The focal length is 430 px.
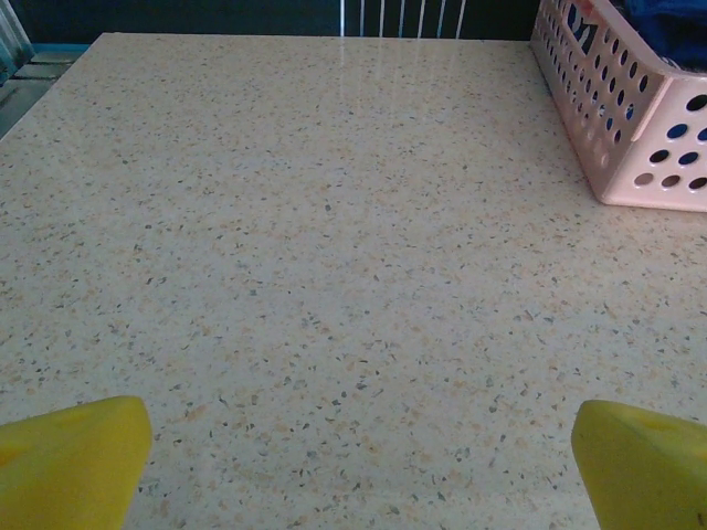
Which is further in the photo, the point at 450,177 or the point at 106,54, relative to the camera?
the point at 106,54

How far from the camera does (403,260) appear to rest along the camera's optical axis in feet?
0.73

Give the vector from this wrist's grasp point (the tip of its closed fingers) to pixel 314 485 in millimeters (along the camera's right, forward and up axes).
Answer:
(-15, 58, -44)

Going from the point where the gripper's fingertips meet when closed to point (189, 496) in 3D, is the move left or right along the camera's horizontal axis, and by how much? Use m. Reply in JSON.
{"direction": "left", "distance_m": 0.058}

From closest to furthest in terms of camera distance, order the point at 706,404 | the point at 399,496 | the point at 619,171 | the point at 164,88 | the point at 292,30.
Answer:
the point at 399,496, the point at 706,404, the point at 619,171, the point at 164,88, the point at 292,30

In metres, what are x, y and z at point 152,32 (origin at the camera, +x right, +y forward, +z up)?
(-0.193, 0.410, 0.223)

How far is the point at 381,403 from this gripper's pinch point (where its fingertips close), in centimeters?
8.2

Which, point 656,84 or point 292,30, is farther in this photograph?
point 292,30

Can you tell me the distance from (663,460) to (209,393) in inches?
5.98

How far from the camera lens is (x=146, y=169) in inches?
10.41

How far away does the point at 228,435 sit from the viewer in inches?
6.37

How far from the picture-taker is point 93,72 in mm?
347

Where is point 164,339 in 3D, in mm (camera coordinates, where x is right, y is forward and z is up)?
(-83, 188, -33)

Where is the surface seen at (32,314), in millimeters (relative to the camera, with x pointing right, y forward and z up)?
(-147, 195, -23)

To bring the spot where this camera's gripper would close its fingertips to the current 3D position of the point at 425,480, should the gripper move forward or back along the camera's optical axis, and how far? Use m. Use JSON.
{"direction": "forward", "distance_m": 0.060}

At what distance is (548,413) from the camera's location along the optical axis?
0.17 meters

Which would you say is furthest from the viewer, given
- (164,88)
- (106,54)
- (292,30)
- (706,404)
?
(292,30)

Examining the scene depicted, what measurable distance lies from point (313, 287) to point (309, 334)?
2.6 centimetres

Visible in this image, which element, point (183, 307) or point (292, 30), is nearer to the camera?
point (183, 307)

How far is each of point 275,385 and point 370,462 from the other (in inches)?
1.89

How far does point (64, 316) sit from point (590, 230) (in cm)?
27.3

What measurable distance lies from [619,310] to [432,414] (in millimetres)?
108

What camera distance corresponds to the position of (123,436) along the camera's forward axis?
85 mm

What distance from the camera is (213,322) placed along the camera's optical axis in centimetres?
19.5

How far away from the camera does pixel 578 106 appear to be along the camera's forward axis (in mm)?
285

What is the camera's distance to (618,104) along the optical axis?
0.23 meters

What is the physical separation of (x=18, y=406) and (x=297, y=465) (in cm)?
11.3
